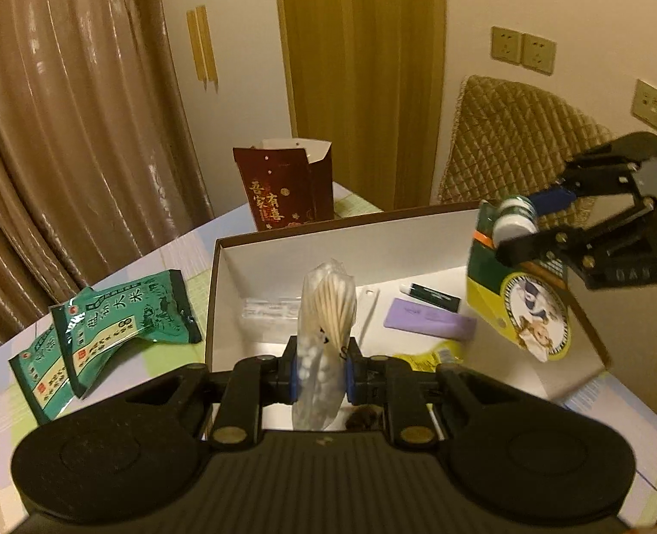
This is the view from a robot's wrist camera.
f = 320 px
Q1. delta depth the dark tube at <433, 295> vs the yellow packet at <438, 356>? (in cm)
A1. Roughly 6.2 cm farther from the camera.

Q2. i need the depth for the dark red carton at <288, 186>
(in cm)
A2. Close to 42.6 cm.

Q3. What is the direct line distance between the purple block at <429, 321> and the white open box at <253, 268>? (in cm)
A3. ~22.5 cm

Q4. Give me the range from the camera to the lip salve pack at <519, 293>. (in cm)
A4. Around 15.2 cm.

